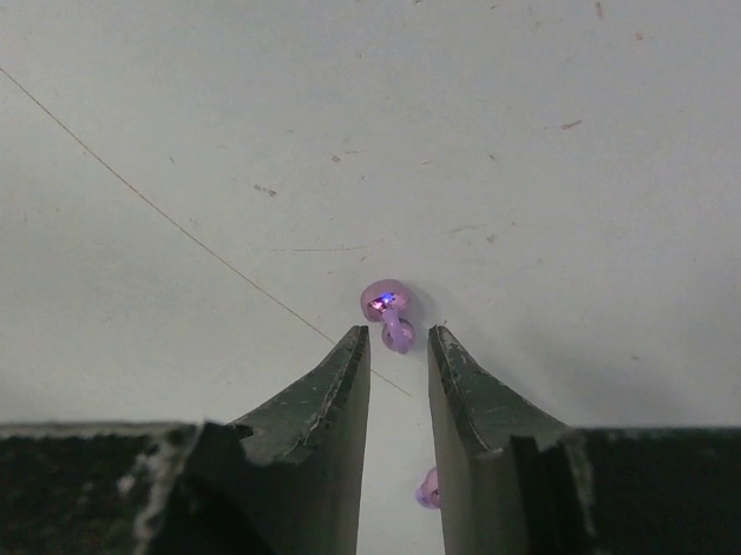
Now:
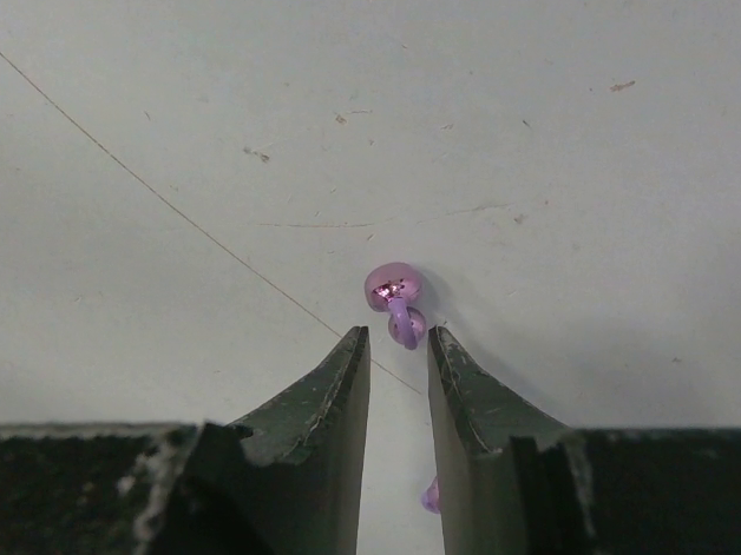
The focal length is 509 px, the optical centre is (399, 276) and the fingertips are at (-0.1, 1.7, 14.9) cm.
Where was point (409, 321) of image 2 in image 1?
[400, 330]
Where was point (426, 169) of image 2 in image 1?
[410, 198]
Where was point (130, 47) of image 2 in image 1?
[157, 103]
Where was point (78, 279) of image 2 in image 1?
[106, 303]
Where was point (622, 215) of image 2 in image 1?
[579, 232]
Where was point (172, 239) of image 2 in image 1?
[191, 265]
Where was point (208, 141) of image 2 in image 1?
[223, 181]
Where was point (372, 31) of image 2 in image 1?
[361, 86]
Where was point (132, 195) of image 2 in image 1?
[157, 228]
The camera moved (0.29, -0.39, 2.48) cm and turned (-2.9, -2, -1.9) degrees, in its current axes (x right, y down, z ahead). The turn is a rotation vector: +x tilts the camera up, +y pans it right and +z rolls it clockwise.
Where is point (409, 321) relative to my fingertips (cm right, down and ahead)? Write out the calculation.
In image 1: (400, 330)
Lens distortion: small
With the camera's turn undone = (400, 330) rotated by (2.9, 2, 1.9) degrees = (416, 304)
Parallax in y = 304 - 321 = -17 px
Pixels from centre = 304 - 276 = 28 px
Depth = (focal length · move down - pixels from centre · move ahead) / parallax = (509 · (-0.39) - 28 · 2.48) / (-17) = (-198.51 - 69.44) / (-17) = -267.95 / (-17) = 15.8 cm
Right of the camera = (x - centre x) · depth / focal length = (409 - 399) · 15.8 / 509 = 0.3 cm
Down from the camera = (y - centre y) · depth / focal length = (321 - 276) · 15.8 / 509 = 1.4 cm
From the fingertips = (right, down, depth) - fingertips = (0.3, 1.4, 15.8) - (-0.1, 1.7, 14.9) = (0.4, -0.3, 0.9) cm
Between the fingers? maybe
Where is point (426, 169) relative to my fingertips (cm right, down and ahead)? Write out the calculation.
In image 1: (410, 198)
Lens distortion: small
With the camera's turn undone = (410, 198) rotated by (2.9, 2, 1.9) degrees = (431, 172)
Parallax in x = 431 - 426 = 5 px, too small to triangulate
Depth ≈ 15.4 cm
Right of the camera = (x - centre x) · depth / focal length = (426 - 399) · 15.4 / 509 = 0.8 cm
Down from the camera = (y - centre y) · depth / focal length = (169 - 276) · 15.4 / 509 = -3.2 cm
From the fingertips = (right, down, depth) - fingertips = (0.8, -3.2, 15.4) - (-0.1, 1.7, 14.9) = (0.9, -4.9, 0.5) cm
Between the fingers? no
